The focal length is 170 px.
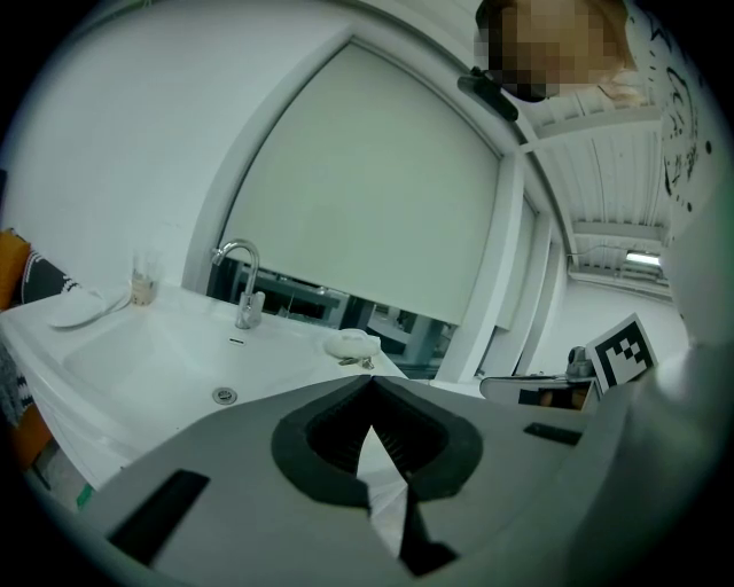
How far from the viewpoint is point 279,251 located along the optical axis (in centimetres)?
67.9

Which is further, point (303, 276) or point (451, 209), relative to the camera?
point (451, 209)

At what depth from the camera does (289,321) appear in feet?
1.901

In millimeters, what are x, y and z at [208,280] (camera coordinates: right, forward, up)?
(-702, 600, 50)

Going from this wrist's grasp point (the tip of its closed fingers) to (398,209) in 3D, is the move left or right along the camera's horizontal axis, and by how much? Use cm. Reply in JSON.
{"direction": "right", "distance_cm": 15.1}

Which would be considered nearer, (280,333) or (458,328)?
(280,333)

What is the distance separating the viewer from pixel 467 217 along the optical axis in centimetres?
104.0

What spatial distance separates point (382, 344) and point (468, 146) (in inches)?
71.99

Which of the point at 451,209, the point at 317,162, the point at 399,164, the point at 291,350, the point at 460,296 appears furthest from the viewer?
the point at 460,296

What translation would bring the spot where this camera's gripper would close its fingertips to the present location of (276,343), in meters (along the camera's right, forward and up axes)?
(-0.285, 0.371, -0.105)

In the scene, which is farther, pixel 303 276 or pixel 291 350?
pixel 303 276

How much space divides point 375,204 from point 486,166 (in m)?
1.114

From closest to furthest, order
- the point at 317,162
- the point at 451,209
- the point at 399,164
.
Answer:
the point at 317,162, the point at 399,164, the point at 451,209

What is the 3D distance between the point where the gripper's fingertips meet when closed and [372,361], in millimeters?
511

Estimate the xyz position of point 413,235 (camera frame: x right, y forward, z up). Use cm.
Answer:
(24.9, 90.5, 30.8)

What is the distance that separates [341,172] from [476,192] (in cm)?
99.3

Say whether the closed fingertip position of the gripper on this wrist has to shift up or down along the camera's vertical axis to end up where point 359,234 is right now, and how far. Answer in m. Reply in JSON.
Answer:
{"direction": "up", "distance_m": 0.325}

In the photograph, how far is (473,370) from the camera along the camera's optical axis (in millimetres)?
1138

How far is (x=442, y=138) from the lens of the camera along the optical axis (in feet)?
2.794

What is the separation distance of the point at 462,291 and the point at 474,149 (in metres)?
1.107

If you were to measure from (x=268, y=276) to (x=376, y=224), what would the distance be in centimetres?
90.4

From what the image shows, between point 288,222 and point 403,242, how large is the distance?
1.868 feet

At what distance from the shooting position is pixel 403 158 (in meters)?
0.790

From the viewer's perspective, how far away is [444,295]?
1.082 meters

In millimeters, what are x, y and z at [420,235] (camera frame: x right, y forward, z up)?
(294, 921, 315)

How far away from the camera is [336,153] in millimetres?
668

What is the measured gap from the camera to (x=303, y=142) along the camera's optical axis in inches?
23.75
